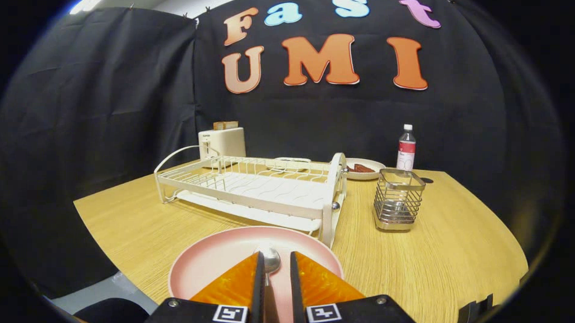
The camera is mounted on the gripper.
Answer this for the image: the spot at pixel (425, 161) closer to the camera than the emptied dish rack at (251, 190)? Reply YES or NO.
NO
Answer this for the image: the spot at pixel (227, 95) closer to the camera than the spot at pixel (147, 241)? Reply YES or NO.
NO
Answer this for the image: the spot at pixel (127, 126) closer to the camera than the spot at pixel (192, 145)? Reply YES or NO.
YES
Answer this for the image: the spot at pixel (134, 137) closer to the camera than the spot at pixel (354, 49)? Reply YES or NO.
NO
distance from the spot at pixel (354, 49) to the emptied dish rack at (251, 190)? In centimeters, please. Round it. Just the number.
77
